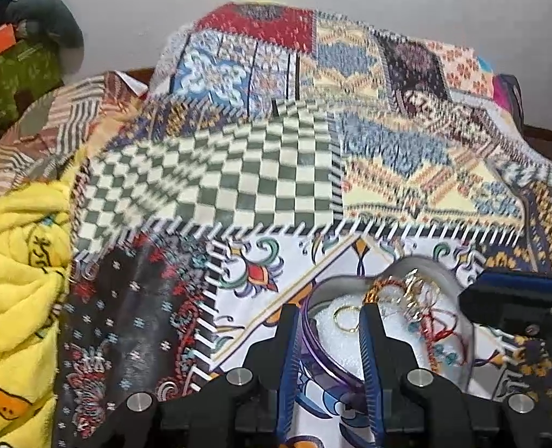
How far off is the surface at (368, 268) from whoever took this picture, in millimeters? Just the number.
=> 219
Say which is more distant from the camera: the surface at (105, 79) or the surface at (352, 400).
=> surface at (105, 79)
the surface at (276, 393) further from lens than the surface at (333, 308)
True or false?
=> False.
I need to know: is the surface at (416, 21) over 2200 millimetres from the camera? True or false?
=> False.
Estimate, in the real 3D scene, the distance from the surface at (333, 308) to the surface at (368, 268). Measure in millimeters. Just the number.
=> 55
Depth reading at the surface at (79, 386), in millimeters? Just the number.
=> 222
